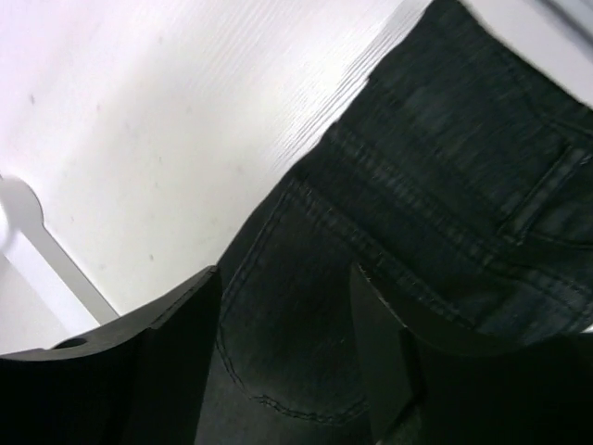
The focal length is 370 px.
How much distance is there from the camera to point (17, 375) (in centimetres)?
4.4

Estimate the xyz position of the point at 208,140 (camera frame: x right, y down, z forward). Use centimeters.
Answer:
(-6.2, -5.8, 25.3)

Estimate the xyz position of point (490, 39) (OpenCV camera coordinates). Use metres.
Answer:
(0.105, -0.101, 0.197)

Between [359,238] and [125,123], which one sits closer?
[359,238]

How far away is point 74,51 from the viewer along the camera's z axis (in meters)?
0.266

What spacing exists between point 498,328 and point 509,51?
15.3cm

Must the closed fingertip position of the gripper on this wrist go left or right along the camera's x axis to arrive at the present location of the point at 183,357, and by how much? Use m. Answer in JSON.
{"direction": "left", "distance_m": 0.026}

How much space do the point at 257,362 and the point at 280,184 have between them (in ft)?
0.400

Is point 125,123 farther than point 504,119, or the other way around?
point 125,123

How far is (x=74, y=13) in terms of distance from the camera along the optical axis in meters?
0.262

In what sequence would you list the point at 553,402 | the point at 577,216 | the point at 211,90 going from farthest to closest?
the point at 211,90
the point at 577,216
the point at 553,402

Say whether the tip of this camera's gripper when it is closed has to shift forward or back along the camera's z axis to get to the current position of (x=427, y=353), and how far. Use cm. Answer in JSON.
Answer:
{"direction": "back", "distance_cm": 8.6}

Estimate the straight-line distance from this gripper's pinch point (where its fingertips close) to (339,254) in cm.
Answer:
7.8

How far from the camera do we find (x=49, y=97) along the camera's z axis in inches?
10.88

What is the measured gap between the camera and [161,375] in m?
0.084

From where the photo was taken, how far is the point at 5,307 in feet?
1.046

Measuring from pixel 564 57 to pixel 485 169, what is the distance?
0.076 m

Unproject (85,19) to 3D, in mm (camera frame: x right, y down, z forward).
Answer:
(-153, -148, 260)

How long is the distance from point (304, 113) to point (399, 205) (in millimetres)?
85

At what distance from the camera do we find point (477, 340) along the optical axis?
73mm

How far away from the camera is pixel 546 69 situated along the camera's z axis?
0.664 feet

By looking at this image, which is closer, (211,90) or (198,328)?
(198,328)

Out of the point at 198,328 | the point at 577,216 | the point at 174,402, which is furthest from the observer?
the point at 577,216

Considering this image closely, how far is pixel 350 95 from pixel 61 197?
0.773ft

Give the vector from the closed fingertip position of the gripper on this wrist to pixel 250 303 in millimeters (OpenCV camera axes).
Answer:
(-27, 33, 95)

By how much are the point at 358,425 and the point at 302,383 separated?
4.5 cm

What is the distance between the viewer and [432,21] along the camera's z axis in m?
0.200
